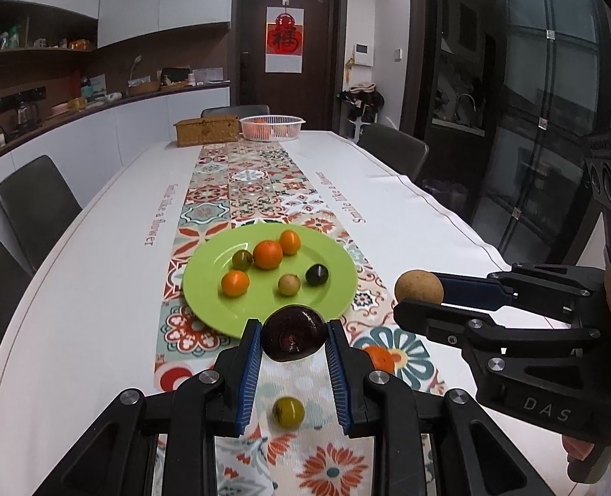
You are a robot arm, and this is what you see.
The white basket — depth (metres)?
Approx. 0.931 m
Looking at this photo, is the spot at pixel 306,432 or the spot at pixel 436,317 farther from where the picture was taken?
The spot at pixel 306,432
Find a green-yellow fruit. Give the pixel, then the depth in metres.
288,412, 0.184 m
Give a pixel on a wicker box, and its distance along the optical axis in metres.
207,131, 0.927 m
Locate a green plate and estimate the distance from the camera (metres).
209,307, 0.279 m
